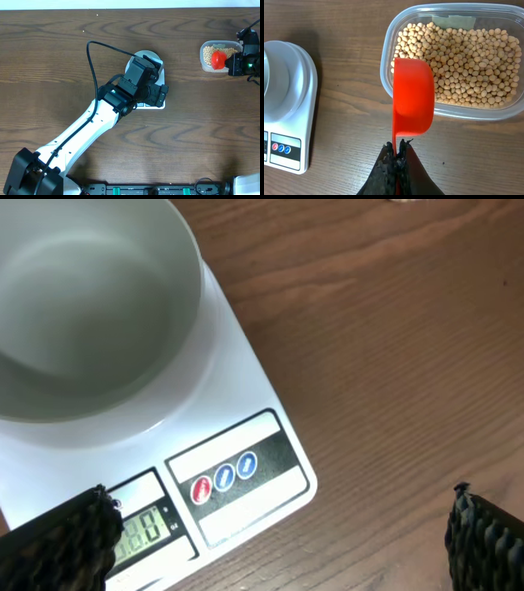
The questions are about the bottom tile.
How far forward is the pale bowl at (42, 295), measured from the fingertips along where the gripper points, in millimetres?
about 124 mm
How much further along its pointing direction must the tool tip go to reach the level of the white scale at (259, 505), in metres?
about 0.098 m
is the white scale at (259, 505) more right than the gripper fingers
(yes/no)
no
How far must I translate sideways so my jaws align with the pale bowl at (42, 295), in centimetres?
12.3 cm left
